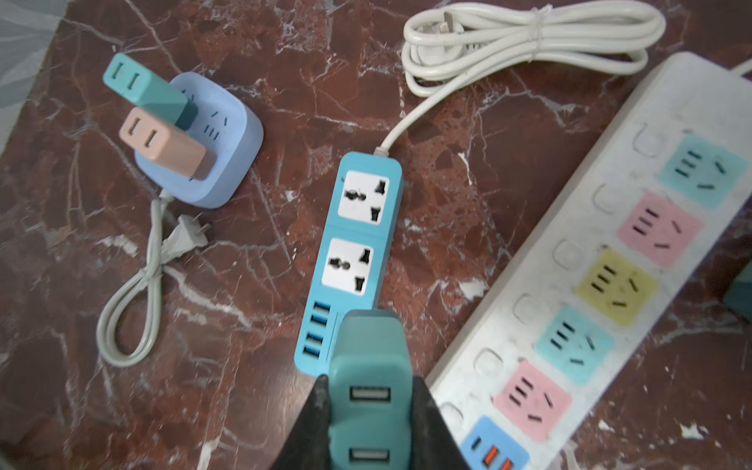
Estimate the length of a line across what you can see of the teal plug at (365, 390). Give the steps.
Physical size ≈ 2.5 cm
Opposite edges: (329, 390), (412, 390)
Apparent size = 412 - 329 = 83 px
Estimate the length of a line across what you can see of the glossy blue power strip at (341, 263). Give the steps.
Physical size ≈ 5.1 cm
Opposite edges: (317, 258), (383, 274)
Apparent size = sqrt((383 - 317)^2 + (274 - 258)^2) = 68 px
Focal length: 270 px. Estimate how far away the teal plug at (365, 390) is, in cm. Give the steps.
Distance from the camera = focal length * physical size / apparent size = 270 * 2.5 / 83 = 8.1 cm
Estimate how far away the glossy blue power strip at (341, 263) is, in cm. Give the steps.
Distance from the camera = focal length * physical size / apparent size = 270 * 5.1 / 68 = 20.2 cm
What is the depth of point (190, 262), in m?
0.26
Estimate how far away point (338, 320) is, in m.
0.19
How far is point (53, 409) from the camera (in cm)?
26.8
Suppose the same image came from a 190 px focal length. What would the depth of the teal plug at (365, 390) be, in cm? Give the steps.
Distance from the camera = focal length * physical size / apparent size = 190 * 2.5 / 83 = 5.7 cm
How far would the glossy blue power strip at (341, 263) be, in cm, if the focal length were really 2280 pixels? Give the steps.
Distance from the camera = focal length * physical size / apparent size = 2280 * 5.1 / 68 = 171.0 cm
